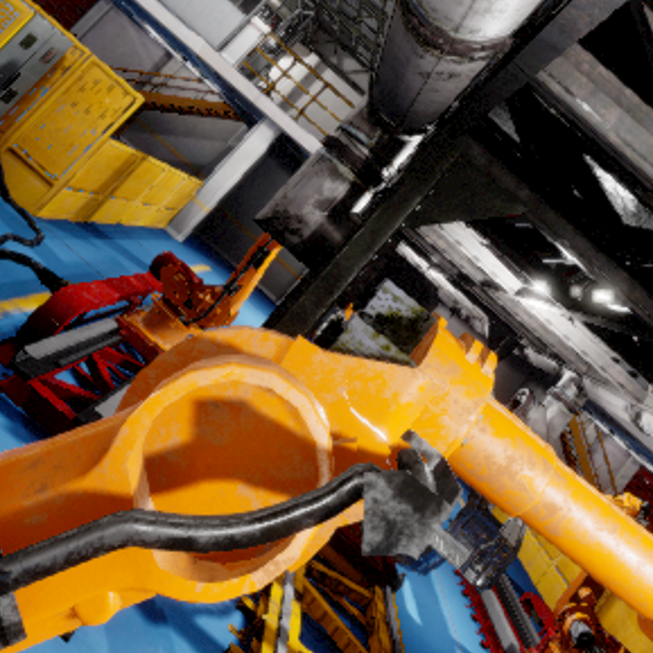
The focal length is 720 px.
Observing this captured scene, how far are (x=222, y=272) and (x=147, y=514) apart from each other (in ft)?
62.2

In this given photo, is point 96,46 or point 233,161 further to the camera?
point 96,46

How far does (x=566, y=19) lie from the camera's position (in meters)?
1.91

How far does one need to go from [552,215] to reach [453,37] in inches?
96.9

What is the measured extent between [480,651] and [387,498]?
30.3 ft

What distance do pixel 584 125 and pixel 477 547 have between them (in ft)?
16.2

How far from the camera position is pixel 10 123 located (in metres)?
10.5

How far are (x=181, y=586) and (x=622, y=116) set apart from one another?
217 cm

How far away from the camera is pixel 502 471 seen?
1.44m

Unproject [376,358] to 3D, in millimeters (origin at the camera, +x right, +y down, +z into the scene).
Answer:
(96, 47, 1354)

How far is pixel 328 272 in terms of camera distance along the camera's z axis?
4.26m

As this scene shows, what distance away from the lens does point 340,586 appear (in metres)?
7.41

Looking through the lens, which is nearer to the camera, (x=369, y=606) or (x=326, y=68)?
(x=369, y=606)

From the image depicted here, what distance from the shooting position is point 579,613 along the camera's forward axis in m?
8.28

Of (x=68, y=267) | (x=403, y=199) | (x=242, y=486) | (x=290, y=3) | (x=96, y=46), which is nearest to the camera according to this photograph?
(x=242, y=486)

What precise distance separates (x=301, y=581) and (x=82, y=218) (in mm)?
8146

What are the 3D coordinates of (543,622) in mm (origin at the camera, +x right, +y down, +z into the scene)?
(2975, 3826, 10468)

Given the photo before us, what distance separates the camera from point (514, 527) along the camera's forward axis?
664 cm

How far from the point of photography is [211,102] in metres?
27.1

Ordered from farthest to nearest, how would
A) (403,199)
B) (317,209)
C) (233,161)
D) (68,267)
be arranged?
1. (233,161)
2. (68,267)
3. (317,209)
4. (403,199)

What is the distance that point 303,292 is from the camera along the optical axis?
168 inches

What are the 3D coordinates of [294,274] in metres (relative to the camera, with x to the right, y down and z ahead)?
(-0.88, -1.73, 22.53)

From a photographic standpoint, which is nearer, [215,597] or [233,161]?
[215,597]
